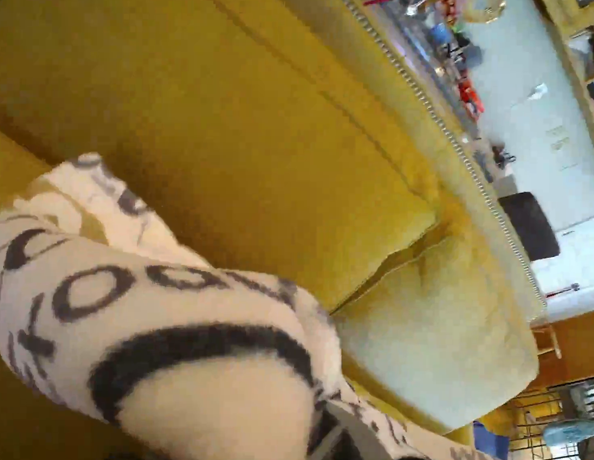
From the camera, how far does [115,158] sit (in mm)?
445

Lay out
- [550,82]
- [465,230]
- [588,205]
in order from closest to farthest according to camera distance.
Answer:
[465,230] < [550,82] < [588,205]

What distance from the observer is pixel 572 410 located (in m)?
2.799

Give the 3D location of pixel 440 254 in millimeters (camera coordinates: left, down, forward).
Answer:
(-248, 39, 674)

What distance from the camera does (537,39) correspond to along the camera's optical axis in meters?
1.879

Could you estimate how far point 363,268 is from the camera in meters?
0.639

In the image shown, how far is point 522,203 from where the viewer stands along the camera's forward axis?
1612 millimetres

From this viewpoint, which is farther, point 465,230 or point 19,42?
point 465,230

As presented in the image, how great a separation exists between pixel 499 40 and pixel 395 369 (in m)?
1.867

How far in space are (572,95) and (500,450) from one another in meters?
2.489

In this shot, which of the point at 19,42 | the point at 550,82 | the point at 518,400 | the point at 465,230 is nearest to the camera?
the point at 19,42

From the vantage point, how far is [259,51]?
455 mm

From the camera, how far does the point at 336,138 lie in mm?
516

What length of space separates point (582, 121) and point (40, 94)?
262.2cm

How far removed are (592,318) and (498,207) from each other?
3347 mm

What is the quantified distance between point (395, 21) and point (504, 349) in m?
1.126

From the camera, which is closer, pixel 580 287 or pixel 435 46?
pixel 435 46

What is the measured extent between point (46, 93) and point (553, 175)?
9.069ft

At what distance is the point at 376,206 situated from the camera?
57.4cm

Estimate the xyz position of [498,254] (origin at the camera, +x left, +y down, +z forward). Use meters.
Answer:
(-0.482, 0.052, 0.926)

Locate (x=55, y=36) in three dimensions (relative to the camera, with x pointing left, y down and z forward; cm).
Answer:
(25.9, -21.7, 39.5)

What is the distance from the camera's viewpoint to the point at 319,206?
1.768 ft

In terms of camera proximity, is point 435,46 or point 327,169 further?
point 435,46
